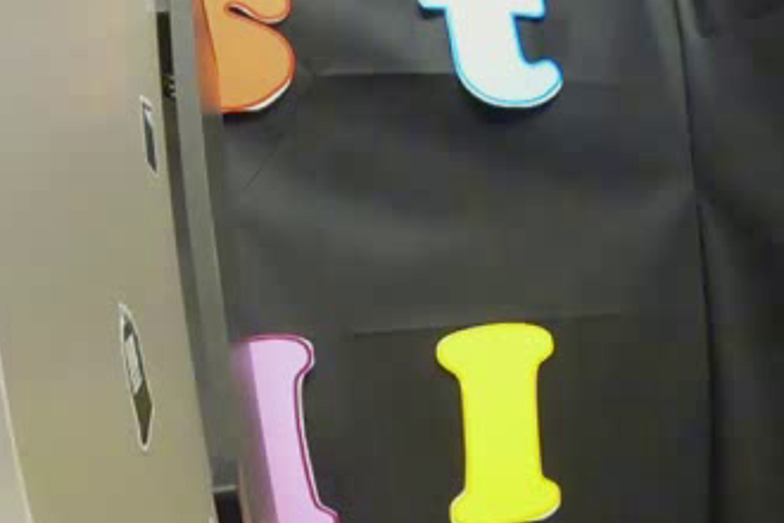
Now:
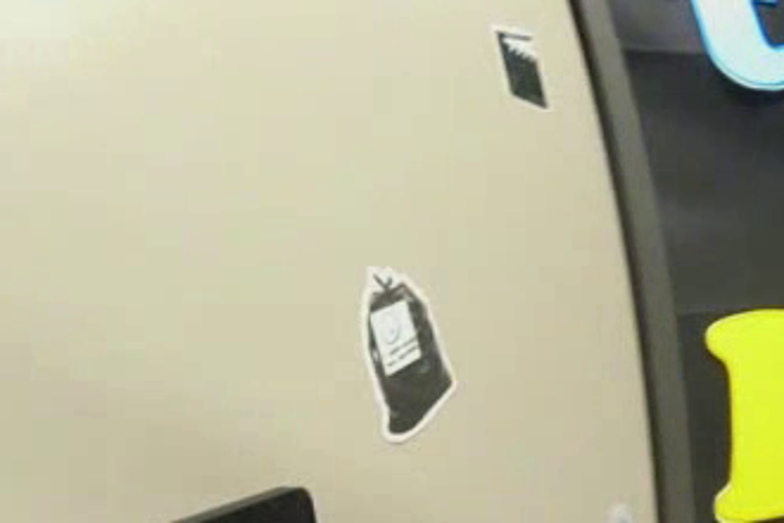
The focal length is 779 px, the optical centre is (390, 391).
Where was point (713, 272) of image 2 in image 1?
[450, 287]
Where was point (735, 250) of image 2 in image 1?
[477, 265]
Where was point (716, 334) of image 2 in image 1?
[447, 347]
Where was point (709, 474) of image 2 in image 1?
[442, 481]
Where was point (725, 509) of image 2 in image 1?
[461, 516]
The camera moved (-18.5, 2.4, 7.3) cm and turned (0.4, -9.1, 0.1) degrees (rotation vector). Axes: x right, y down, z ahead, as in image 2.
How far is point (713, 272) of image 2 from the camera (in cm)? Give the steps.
In image 1: (450, 287)
Lens distortion: too large to triangulate
Depth ≈ 96.5 cm
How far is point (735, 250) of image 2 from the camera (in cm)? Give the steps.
In image 1: (477, 265)
Lens distortion: too large to triangulate
Depth ≈ 96.4 cm
